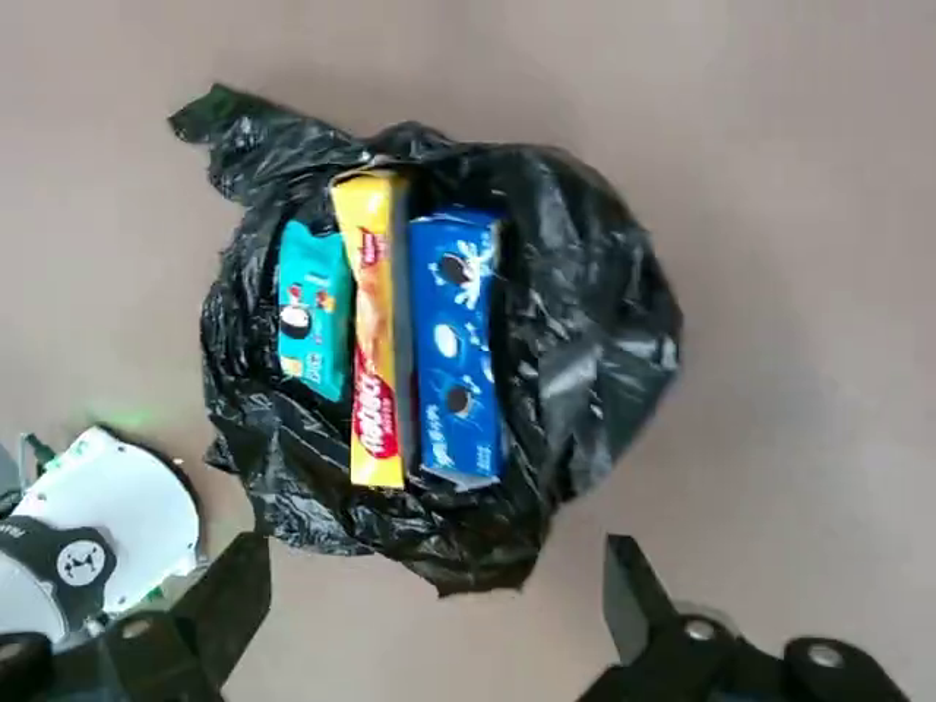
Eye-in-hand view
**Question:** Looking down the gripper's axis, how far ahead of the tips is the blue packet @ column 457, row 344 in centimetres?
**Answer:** The blue packet @ column 457, row 344 is 20.1cm ahead.

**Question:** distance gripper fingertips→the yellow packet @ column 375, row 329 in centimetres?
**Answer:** About 19.0cm from the yellow packet @ column 375, row 329.

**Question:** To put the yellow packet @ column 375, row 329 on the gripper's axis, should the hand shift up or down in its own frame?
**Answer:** It's up in the gripper's frame.

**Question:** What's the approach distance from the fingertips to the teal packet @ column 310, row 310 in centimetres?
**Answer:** Around 26.8cm to go.

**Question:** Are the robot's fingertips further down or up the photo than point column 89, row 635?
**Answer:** The robot's fingertips are further up in the photo.

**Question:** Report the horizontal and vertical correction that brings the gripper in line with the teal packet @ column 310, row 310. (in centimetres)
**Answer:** Move 11.4cm left and 5.2cm up.

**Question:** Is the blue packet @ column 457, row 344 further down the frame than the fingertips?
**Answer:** No.

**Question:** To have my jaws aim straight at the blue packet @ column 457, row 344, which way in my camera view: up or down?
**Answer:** Up, in the image.

